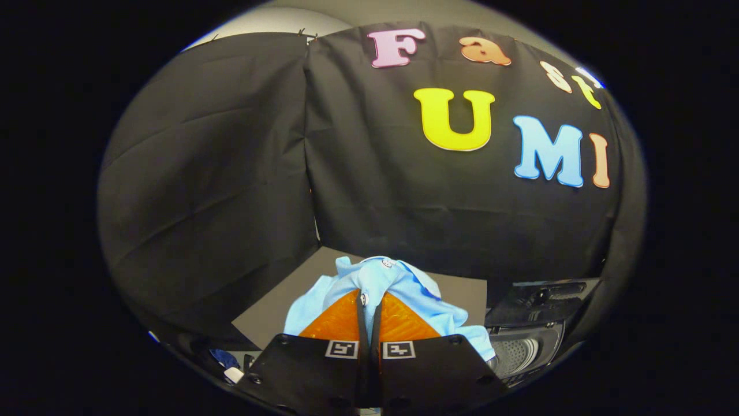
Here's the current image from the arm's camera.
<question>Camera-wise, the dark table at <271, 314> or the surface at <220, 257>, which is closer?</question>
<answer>The dark table at <271, 314></answer>
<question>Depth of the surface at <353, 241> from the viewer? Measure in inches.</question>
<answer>32.5 inches</answer>
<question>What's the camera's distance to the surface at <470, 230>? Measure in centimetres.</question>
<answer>72.2 centimetres</answer>
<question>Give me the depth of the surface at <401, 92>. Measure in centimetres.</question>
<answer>57.7 centimetres</answer>
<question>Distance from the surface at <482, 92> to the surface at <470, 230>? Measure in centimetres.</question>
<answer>67.4 centimetres</answer>
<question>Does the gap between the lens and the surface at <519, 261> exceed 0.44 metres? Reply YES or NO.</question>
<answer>YES</answer>
